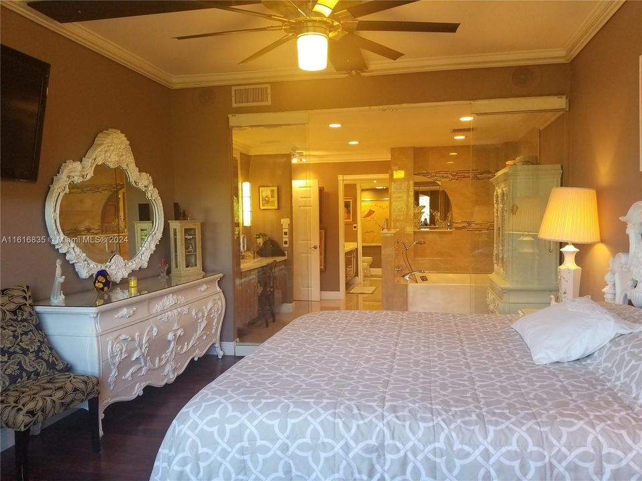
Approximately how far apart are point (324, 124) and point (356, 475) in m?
4.28

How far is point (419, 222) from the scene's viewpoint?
7.16m

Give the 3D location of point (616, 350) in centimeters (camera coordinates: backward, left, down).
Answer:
(-181, -117, 44)

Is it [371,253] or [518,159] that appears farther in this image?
[371,253]

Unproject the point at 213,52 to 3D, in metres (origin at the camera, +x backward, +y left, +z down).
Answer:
(-3.70, 0.87, -1.52)

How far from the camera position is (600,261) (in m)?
3.13

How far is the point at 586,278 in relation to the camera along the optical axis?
3400 millimetres

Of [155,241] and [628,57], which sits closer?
[628,57]

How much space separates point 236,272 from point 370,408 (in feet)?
10.5

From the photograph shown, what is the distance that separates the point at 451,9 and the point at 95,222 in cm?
289

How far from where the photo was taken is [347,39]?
2652mm

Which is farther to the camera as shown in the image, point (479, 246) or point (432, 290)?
point (432, 290)

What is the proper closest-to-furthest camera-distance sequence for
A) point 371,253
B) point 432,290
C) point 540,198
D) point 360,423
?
point 360,423 < point 540,198 < point 432,290 < point 371,253

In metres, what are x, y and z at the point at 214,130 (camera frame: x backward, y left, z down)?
(-4.45, 1.04, -1.07)

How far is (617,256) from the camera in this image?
104 inches

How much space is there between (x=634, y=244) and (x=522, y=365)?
1.08 metres

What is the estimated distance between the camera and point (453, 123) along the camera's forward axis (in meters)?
5.38

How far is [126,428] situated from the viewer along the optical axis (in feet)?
9.66

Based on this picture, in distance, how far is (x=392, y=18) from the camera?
10.3ft

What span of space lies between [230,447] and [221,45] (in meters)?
3.01

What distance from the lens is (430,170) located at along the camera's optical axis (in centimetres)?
706

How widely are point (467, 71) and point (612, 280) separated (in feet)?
7.13

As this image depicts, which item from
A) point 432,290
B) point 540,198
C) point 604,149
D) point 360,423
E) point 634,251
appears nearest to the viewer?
point 360,423
